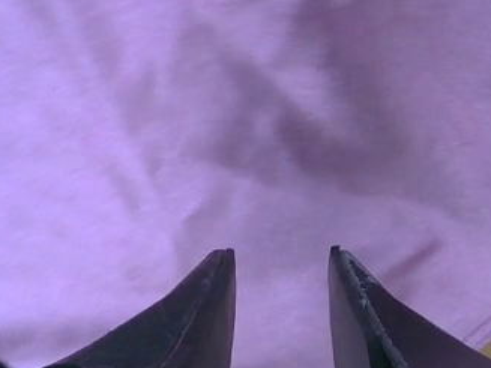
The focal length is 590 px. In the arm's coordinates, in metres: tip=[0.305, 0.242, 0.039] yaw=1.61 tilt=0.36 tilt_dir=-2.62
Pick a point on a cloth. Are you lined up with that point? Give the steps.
Cloth: pixel (108, 51)
Going straight down, the gripper lands at: (298, 198)
Error right in the picture ≈ -0.051 m
Error up in the picture ≈ 0.042 m
Picture right, in the arm's axes = (cos(yaw), sin(yaw)) = (cos(1.61), sin(1.61)) = (-0.039, 0.999)
Picture up, in the arm's axes = (-sin(yaw), cos(yaw)) = (-0.999, -0.039)
Move = error right × picture right + error up × picture up = -0.051 × (-0.039, 0.999) + 0.042 × (-0.999, -0.039) = (-0.040, -0.053) m
Goal = tip + move = (0.305, 0.242) + (-0.040, -0.053) = (0.265, 0.189) m
Distance to move = √((-0.040)² + (-0.053)²) = 0.066 m
Lined up (within 0.02 m)? 0.066 ≥ 0.02, so no
